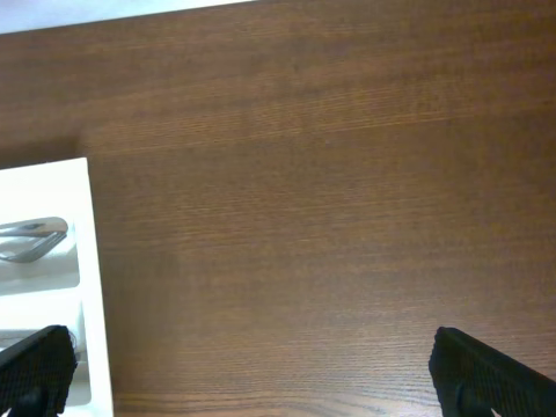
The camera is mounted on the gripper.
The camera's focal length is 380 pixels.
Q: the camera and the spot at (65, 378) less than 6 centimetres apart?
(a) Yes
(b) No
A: b
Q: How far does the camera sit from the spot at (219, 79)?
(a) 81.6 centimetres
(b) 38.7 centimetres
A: b
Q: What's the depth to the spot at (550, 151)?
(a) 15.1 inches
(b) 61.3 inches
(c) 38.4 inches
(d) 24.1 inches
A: a
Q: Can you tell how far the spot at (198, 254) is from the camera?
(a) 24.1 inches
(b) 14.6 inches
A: b
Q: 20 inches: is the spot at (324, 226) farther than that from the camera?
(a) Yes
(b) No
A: b
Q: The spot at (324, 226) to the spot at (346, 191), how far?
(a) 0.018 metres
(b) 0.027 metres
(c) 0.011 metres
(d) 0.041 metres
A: d
